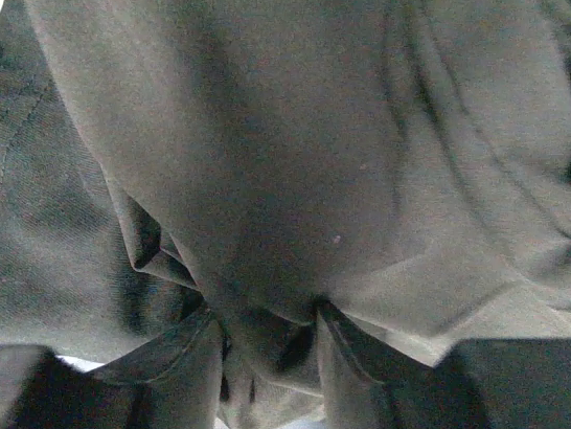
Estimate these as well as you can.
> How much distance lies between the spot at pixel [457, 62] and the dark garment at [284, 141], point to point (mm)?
63 mm
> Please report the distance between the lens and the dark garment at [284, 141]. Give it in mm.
126 mm
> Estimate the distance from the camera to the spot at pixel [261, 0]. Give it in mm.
109 mm
